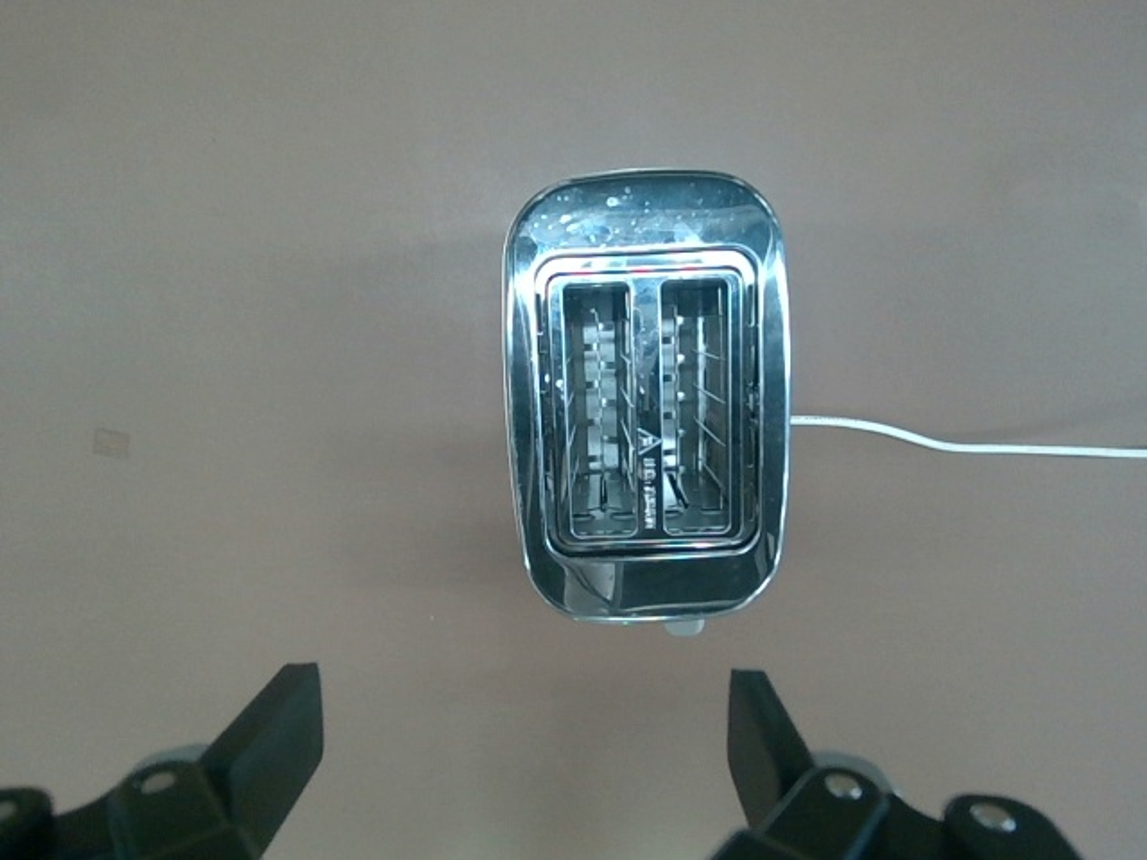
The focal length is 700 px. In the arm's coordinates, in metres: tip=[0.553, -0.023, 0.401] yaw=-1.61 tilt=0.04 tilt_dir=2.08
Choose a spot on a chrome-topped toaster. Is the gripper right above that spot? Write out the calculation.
Chrome-topped toaster: pixel (644, 421)
Where the gripper would land: (567, 485)
Gap right in the image ≈ 0.043 m
Gap up in the image ≈ 0.036 m
Image right, in the arm's axes = (cos(yaw), sin(yaw)) = (cos(-1.61), sin(-1.61)) = (-0.039, -0.999)
Image up, in the arm's axes = (-sin(yaw), cos(yaw)) = (0.999, -0.039)
Move = gap right * image right + gap up * image up = 0.043 * (-0.039, -0.999) + 0.036 * (0.999, -0.039) = (0.034, -0.044) m
New position = tip + move = (0.553, -0.023) + (0.034, -0.044) = (0.587, -0.067) m
Distance to move = sqrt(0.034^2 + (-0.044)^2) = 0.056 m
Lined up (within 0.02 m)? 0.056 >= 0.02, so no
